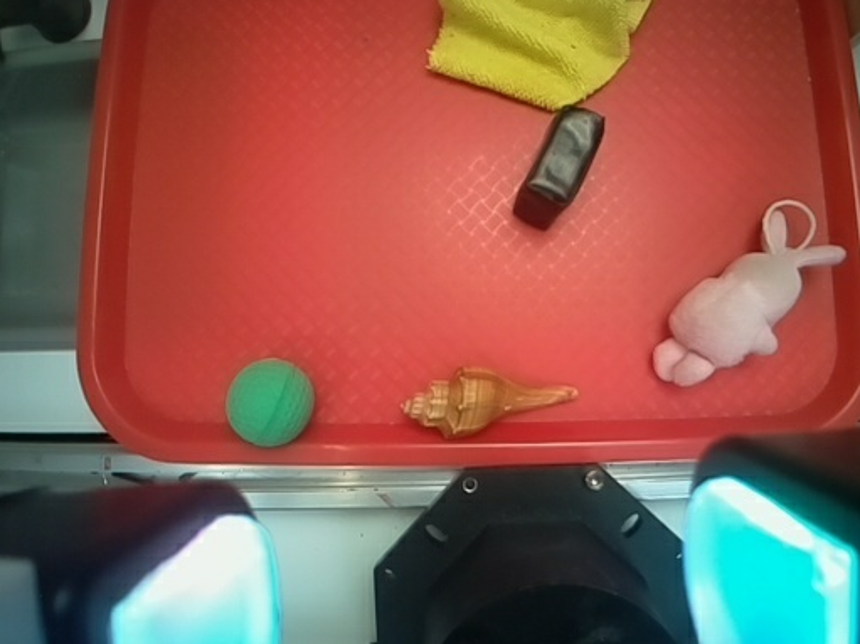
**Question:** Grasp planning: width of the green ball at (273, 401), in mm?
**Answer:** 37 mm

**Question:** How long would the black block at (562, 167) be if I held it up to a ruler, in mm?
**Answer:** 63 mm

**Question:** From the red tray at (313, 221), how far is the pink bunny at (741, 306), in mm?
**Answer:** 215 mm

